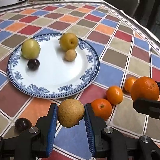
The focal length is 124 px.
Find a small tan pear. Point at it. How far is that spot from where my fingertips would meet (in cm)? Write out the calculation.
Where the fingertips would meet: pixel (70, 108), depth ≈ 13.1 cm
Small tan pear: pixel (70, 115), depth ≈ 10.3 cm
Forward = object depth - fingertip depth = 10.3 - 13.1 = -2.8 cm
Right of the fingertips ≈ 0.0 cm
Down from the fingertips ≈ 0.0 cm
Total distance = sqrt(forward^2 + right^2 + down^2) = sqrt((-2.8)^2 + 0.0^2 + 0.0^2) = 2.8 cm
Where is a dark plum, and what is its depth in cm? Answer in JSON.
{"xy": [23, 124], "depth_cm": 17.2}
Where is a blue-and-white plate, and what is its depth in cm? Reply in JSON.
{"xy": [52, 88], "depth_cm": 23.8}
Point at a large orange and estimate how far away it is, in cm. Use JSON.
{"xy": [145, 89], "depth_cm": 12.4}
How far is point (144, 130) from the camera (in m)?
0.192
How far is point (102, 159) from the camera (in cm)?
16.1
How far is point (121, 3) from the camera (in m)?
0.675
